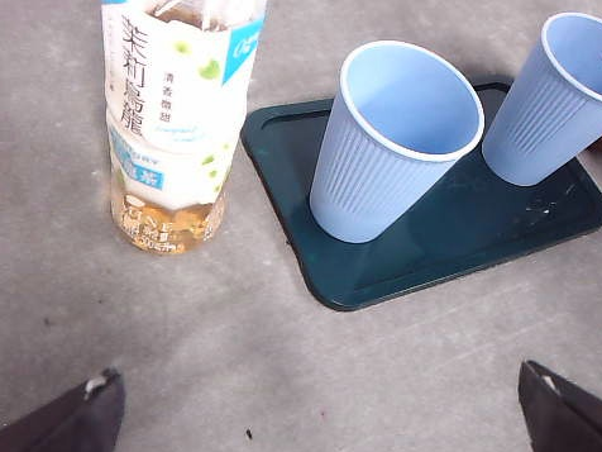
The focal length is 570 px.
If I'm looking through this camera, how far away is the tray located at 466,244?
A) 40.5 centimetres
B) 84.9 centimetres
A
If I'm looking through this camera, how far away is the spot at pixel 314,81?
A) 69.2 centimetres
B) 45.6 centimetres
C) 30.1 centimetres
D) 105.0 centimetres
B
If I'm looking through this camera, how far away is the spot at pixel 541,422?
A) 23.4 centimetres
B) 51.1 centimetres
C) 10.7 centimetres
C
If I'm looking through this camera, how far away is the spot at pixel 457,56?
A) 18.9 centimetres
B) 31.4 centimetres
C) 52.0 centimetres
C
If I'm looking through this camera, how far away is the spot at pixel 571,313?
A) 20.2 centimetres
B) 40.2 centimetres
B
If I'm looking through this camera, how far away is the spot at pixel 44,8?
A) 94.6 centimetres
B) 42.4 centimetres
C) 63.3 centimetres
B
